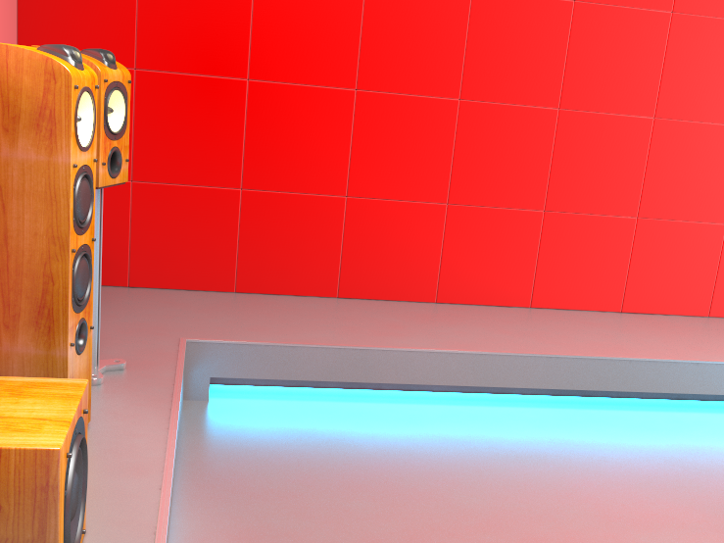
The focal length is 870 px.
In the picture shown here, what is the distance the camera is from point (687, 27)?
4.26 m

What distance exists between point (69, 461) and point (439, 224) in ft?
9.45

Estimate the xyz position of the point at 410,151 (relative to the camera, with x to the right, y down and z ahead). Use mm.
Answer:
(229, -572, 4170)

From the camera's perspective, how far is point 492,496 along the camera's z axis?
2.85m

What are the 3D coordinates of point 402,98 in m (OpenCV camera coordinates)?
(0.19, -0.81, 4.11)

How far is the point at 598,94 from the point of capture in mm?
4261

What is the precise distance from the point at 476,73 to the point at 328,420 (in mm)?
1833

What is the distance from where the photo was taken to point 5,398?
67.0 inches

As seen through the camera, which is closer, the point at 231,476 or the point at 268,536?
the point at 268,536

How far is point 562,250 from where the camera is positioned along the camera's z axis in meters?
4.41

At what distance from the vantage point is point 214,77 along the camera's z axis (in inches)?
155

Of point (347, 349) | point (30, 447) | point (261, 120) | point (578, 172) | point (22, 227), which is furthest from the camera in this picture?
point (578, 172)

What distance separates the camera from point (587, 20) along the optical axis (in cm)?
417

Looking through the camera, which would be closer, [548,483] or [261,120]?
[548,483]

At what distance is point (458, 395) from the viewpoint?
12.4 feet

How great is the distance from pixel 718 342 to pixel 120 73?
2.97m

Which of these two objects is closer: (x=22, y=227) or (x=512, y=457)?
(x=22, y=227)

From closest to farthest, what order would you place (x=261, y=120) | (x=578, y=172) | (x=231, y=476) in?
(x=231, y=476) → (x=261, y=120) → (x=578, y=172)

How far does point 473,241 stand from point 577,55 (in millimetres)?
1013

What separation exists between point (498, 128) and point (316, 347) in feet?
4.91

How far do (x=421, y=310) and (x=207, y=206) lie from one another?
1132 mm

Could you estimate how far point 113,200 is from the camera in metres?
3.99

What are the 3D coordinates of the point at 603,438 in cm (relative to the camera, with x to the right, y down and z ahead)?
(96, 67, 345)
